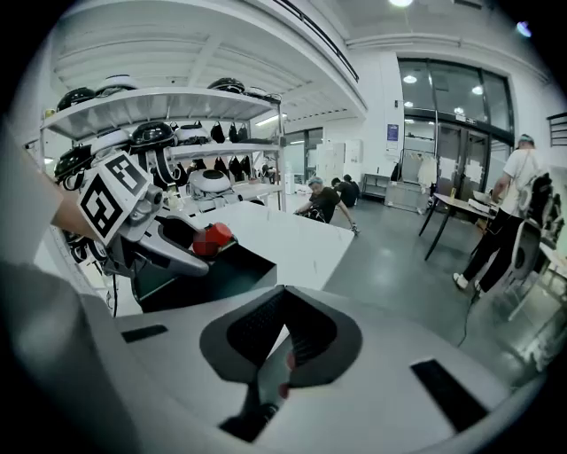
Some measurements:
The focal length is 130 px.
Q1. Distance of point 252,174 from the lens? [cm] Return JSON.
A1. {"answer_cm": 176.5}

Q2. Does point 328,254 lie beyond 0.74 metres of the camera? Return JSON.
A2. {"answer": false}

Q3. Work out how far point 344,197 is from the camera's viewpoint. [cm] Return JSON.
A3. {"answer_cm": 287.6}

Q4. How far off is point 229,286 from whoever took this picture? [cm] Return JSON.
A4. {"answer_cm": 24.9}

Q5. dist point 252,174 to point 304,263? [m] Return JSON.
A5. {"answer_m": 1.711}

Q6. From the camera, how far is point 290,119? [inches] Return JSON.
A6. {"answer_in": 170.5}

